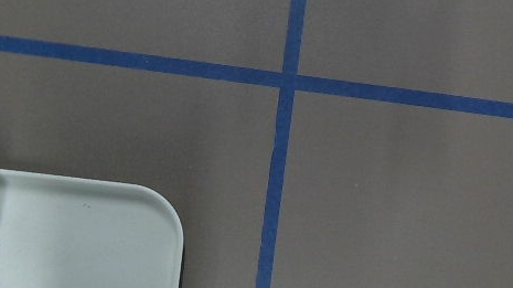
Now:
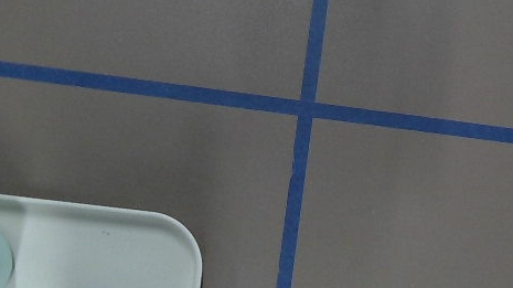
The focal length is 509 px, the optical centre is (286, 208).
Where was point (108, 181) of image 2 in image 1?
[89, 154]
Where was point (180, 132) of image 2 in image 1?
[161, 105]
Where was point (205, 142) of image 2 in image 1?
[187, 115]
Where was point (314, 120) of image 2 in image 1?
[297, 93]
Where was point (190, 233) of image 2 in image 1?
[171, 205]
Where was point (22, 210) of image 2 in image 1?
[3, 182]
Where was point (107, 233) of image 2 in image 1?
[88, 206]
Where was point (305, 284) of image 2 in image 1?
[287, 257]
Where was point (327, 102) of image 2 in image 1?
[309, 74]
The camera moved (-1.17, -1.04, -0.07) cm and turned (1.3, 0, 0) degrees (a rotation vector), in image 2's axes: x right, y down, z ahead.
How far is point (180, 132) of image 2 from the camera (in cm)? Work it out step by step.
In image 1: (161, 105)
Lens distortion: small
With the camera's turn undone = (161, 105) rotated by (-1.3, 0, 0) degrees = (162, 117)
Parallax in x = 162 - 180 = -18 px
Pixels from centre = 162 - 286 = -124 px
Depth = (focal length × move right - pixels from centre × move ahead) / parallax = (509 × (-1.17) - (-124) × (-0.07)) / (-18) = (-595.53 - 8.68) / (-18) = -604.21 / (-18) = 33.6 cm
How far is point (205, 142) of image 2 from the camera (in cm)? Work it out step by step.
In image 1: (187, 115)
Lens distortion: small
With the camera's turn undone = (187, 115) rotated by (-1.3, 0, 0) degrees = (187, 127)
Parallax in x = 187 - 205 = -18 px
Pixels from centre = 187 - 286 = -99 px
Depth = (focal length × move right - pixels from centre × move ahead) / parallax = (509 × (-1.17) - (-99) × (-0.07)) / (-18) = (-595.53 - 6.93) / (-18) = -602.46 / (-18) = 33.5 cm
